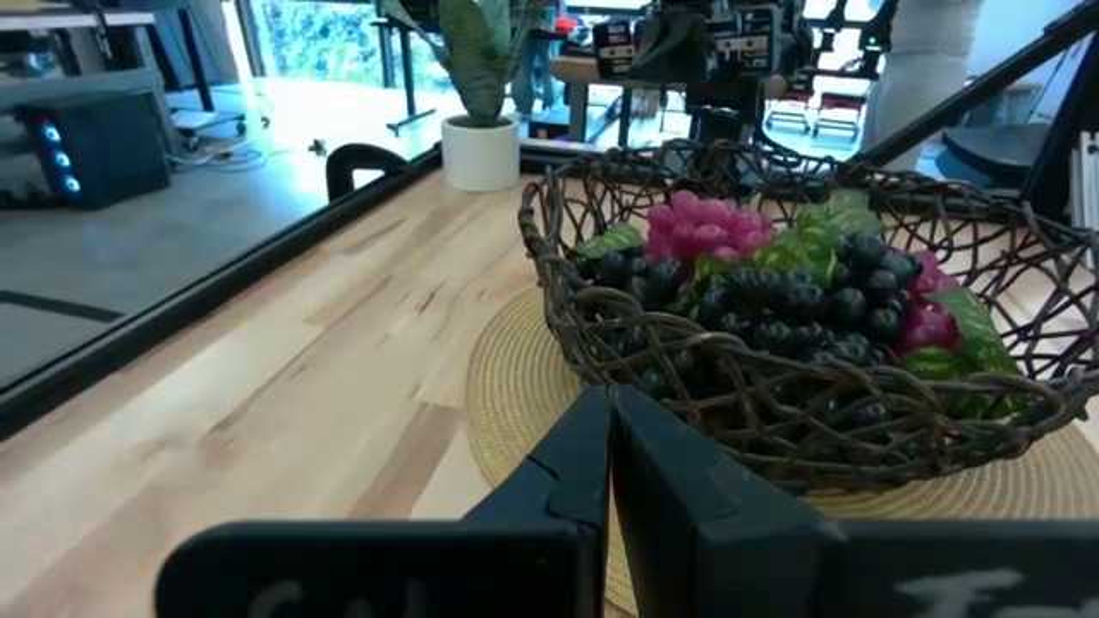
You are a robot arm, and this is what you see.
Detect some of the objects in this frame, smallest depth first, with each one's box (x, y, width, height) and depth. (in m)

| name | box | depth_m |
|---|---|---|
| pink grape bunch | [896, 251, 64, 104] | 0.281 |
| pink grape bunch | [646, 191, 130, 77] | 0.354 |
| round woven placemat | [465, 288, 634, 327] | 0.354 |
| green potted plant | [381, 0, 163, 192] | 0.592 |
| white plant pot | [441, 115, 79, 77] | 0.656 |
| black computer tower | [15, 93, 155, 116] | 2.788 |

